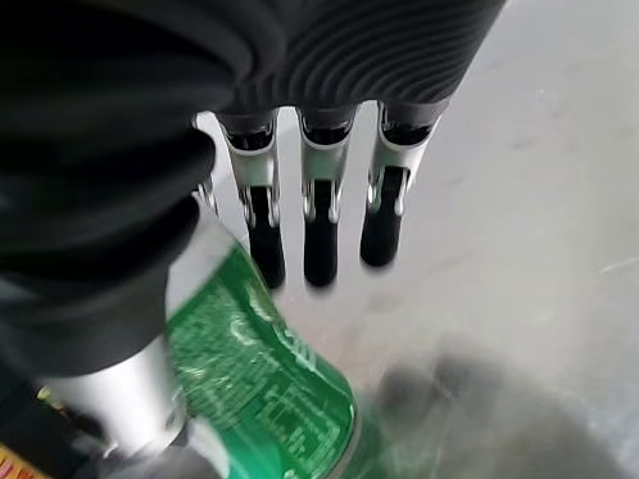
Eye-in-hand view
Prompt: Point (400, 100) is how far from point (223, 344), in centimetres?
Response: 7.1 centimeters

Prompt: Who is nearer to the camera, point (475, 403) or point (389, 30)?
Response: point (389, 30)

Prompt: If I'm looking through this camera, how far away is point (290, 378), in centimetres?
Response: 11.0 centimeters

Prompt: Estimate how far from the lens point (400, 100) is. (Unit: centimetres)
Response: 8.9 centimeters

Prompt: In this image, which is closer: point (60, 338) or point (295, 380)?
Response: point (60, 338)

Prompt: What's the camera's distance to point (223, 344), in centimetres?
Response: 10.2 centimeters

